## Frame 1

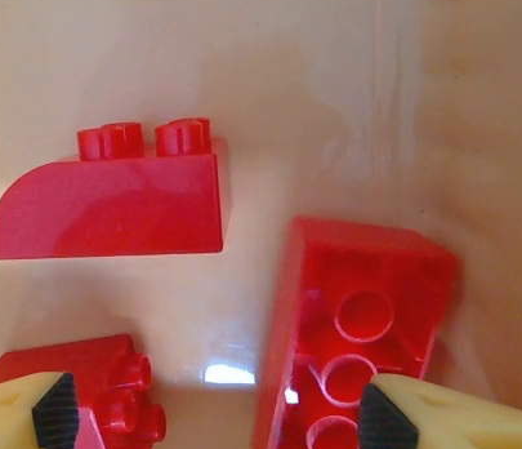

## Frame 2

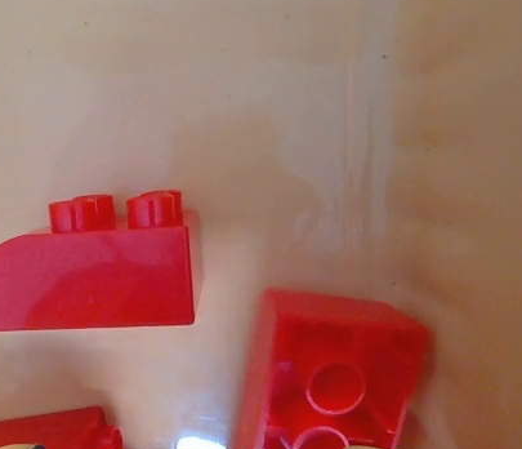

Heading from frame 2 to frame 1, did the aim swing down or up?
Down.
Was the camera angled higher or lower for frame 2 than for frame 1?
Higher.
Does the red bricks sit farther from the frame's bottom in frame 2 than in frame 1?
No.
